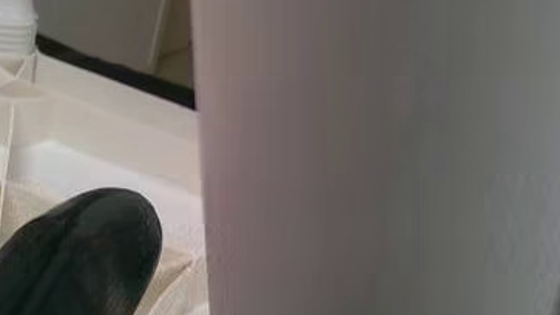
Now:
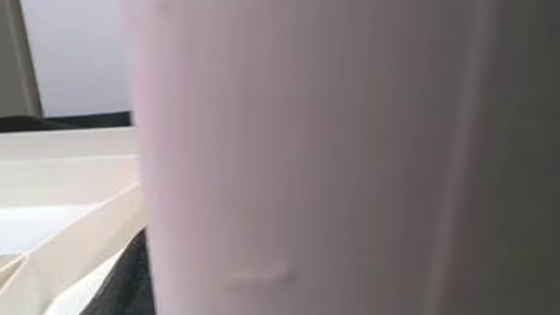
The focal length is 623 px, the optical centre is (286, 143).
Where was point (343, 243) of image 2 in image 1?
out of view
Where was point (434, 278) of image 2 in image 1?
out of view
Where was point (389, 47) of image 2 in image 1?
out of view
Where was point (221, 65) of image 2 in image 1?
out of view
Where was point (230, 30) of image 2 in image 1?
out of view
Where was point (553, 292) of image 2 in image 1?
out of view
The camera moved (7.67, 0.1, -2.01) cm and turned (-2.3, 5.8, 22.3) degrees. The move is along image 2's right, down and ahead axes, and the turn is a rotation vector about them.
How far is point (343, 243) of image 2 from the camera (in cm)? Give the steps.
Match in image 1: out of view, so can't triangulate
Estimated depth: about 5.5 cm
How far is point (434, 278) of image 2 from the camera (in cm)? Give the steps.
Match in image 1: out of view, so can't triangulate
Estimated depth: about 5.5 cm
